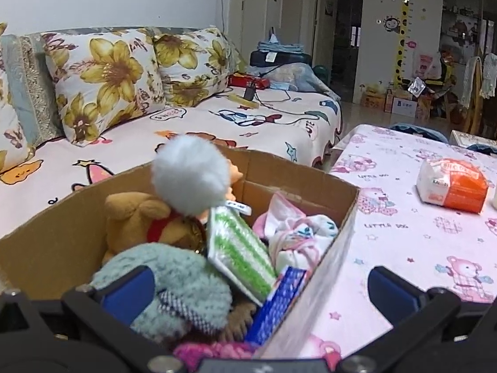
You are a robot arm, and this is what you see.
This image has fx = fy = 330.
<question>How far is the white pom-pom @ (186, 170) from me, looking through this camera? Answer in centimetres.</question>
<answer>Looks like 23.7 centimetres.</answer>
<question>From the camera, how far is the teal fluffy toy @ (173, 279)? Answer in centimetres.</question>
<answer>19.0 centimetres, roughly.</answer>
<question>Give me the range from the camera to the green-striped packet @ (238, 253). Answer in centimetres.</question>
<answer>It's 22.6 centimetres away.</answer>
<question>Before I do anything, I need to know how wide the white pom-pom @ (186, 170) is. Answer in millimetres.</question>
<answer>roughly 65 millimetres</answer>
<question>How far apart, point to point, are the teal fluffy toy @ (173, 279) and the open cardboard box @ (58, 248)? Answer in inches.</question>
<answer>Roughly 4.5 inches in a straight line.</answer>
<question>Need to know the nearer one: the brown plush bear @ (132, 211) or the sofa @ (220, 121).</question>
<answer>The brown plush bear is nearer the lens.</answer>
